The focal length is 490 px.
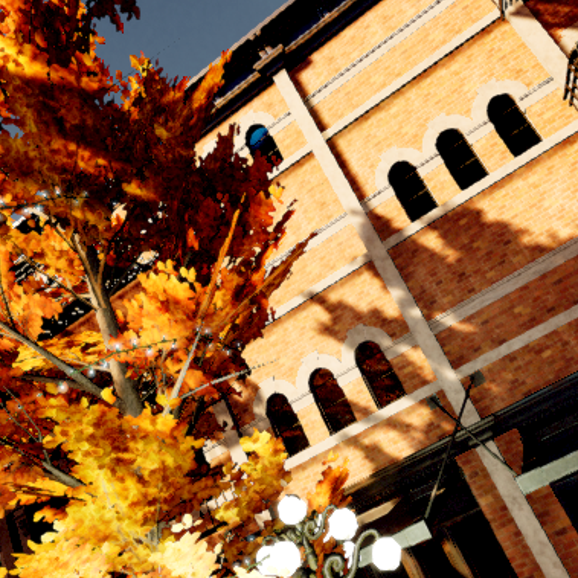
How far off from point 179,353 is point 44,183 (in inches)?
88.8

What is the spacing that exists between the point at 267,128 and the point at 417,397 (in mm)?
5959

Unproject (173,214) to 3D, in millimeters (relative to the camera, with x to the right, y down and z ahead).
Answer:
(-1199, -792, 5395)

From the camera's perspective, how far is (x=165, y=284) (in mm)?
4403

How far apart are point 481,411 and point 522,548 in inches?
79.9

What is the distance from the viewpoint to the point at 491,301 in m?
7.46

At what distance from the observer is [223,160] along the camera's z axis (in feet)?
21.7

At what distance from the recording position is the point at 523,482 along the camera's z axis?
435cm

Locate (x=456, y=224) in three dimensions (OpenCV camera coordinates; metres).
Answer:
(2.83, -1.07, 7.92)

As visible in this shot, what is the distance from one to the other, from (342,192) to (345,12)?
3622 millimetres

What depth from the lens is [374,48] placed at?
9.10 metres

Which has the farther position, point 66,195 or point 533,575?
point 533,575

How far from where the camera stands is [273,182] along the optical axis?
970 cm

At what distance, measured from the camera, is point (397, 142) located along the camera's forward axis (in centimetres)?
864

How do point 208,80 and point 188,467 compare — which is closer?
point 188,467

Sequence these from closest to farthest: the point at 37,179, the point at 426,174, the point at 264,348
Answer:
the point at 37,179 < the point at 426,174 < the point at 264,348

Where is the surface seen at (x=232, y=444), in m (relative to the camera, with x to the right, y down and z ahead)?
(-0.98, 2.85, 9.03)

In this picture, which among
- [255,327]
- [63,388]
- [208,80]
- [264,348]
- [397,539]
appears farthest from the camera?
[264,348]

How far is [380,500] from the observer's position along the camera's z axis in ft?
26.0

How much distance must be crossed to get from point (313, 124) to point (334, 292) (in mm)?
3237

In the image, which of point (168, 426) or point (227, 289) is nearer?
point (168, 426)

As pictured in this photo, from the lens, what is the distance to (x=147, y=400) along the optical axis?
957 centimetres

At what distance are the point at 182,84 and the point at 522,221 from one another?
5.55 m
